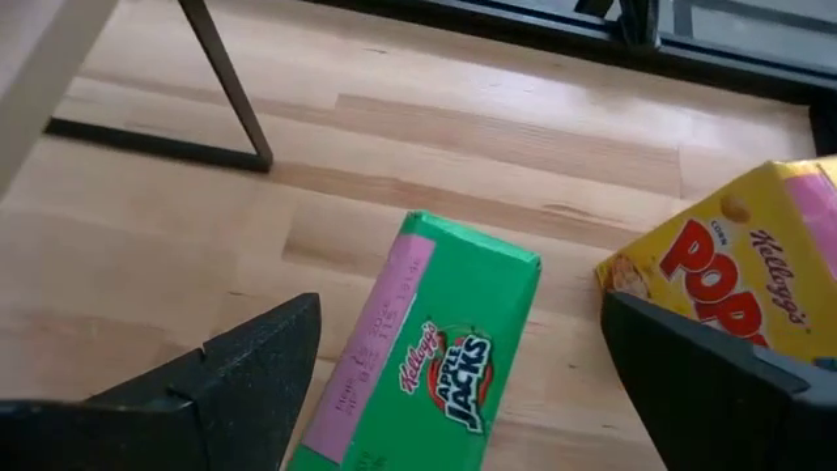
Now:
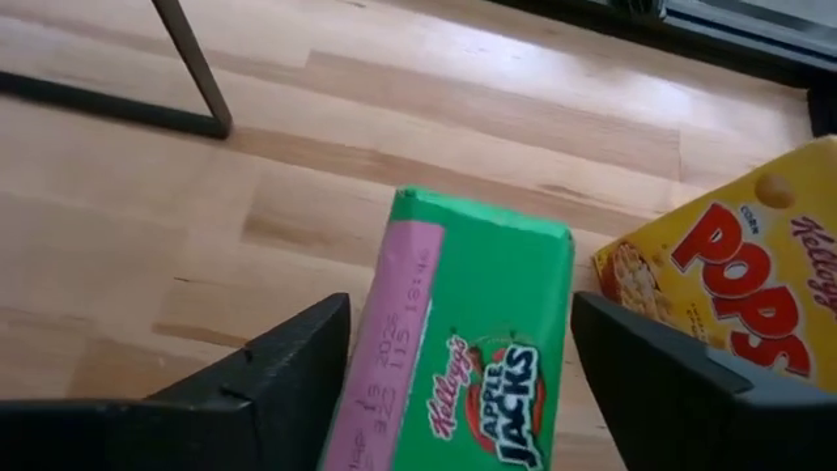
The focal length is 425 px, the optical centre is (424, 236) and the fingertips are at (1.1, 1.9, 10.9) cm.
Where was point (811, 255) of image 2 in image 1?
[767, 263]
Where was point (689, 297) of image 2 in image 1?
[676, 303]
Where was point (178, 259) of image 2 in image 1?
[229, 276]
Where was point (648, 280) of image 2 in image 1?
[641, 289]
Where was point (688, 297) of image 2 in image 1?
[675, 303]
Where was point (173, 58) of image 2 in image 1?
[225, 106]
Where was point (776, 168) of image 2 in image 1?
[735, 187]
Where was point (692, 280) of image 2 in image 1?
[677, 288]
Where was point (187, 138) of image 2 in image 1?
[236, 173]
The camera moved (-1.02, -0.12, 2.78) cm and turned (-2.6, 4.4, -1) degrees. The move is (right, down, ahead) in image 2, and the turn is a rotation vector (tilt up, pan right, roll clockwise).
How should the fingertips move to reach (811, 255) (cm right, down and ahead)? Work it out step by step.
In image 1: (767, 263)
Lens distortion: small
With the camera's turn undone = (767, 263) rotated by (2.6, -4.4, 1) degrees = (715, 248)
Disparity in x = 715 − 811 = -96 px
Pixels from centre = 715 − 424 = 291 px
Depth = (focal length × move right − pixels from centre × move ahead) / disparity = (425 × (-1.02) − 291 × 2.78) / (-96) = (-433.5 − 808.98) / (-96) = -1242.48 / (-96) = 12.9 cm
Right of the camera ≈ 11.9 cm
Down from the camera ≈ 0.6 cm
Offset = (right, down, depth) − fingertips = (11.9, 0.6, 12.9) − (1.1, 1.9, 10.9) = (10.8, -1.3, 2.0) cm
Between the fingers? no
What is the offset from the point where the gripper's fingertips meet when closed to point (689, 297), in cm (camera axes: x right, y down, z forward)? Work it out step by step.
In image 1: (676, 303)
Lens distortion: small
With the camera's turn undone = (676, 303) rotated by (2.6, -4.4, 1) degrees = (631, 285)
Disparity in x = 631 − 689 = -58 px
Pixels from centre = 631 − 424 = 207 px
Depth = (focal length × move right − pixels from centre × move ahead) / disparity = (425 × (-1.02) − 207 × 2.78) / (-58) = (-433.5 − 575.46) / (-58) = -1008.96 / (-58) = 17.4 cm
Right of the camera ≈ 11.0 cm
Down from the camera ≈ 2.5 cm
Offset = (right, down, depth) − fingertips = (11.0, 2.5, 17.4) − (1.1, 1.9, 10.9) = (9.9, 0.6, 6.5) cm
Between the fingers? no
